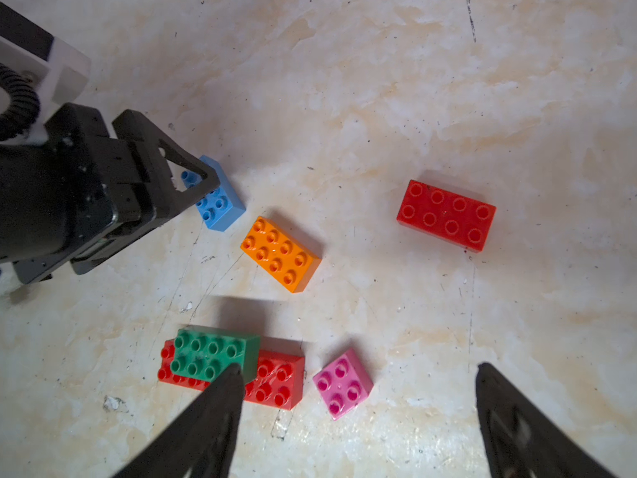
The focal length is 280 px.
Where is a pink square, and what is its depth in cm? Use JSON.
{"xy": [344, 384], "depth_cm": 20.8}
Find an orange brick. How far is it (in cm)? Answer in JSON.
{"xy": [282, 257], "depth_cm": 24.0}
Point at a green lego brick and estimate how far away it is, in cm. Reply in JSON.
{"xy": [207, 348], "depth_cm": 22.1}
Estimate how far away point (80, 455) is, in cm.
27.8
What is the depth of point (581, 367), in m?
0.191
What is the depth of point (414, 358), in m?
0.218
